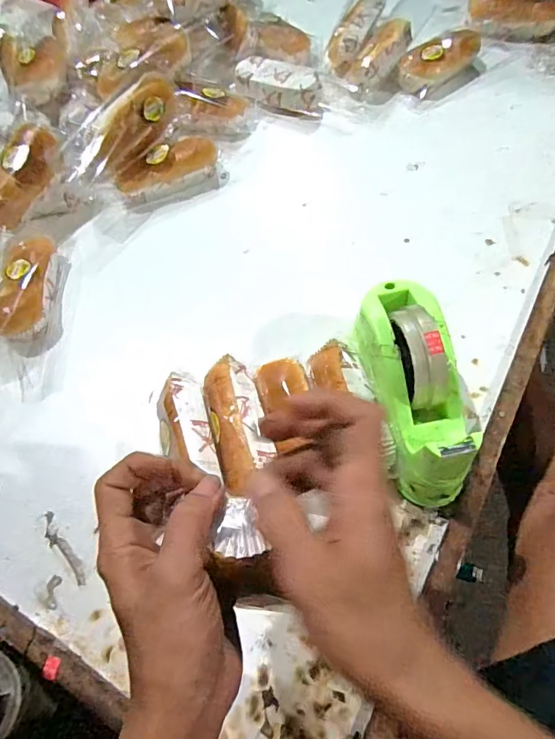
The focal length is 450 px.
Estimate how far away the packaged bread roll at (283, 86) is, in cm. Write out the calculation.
Opposite edges: (234, 76), (321, 94)
Real size ≈ 13.7 cm
Size in the image = √((321 − 234)² + (94 − 76)²) = 89 px
Depth = focal length × real size / size in the image = 450 × 13.7 / 89 = 69.3 cm
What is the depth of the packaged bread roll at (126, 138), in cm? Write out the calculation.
Opposite edges: (167, 78), (73, 184)
Real size ≈ 18.9 cm
Size in the image = √((167 − 73)² + (184 − 78)²) = 142 px
Depth = focal length × real size / size in the image = 450 × 18.9 / 142 = 59.9 cm
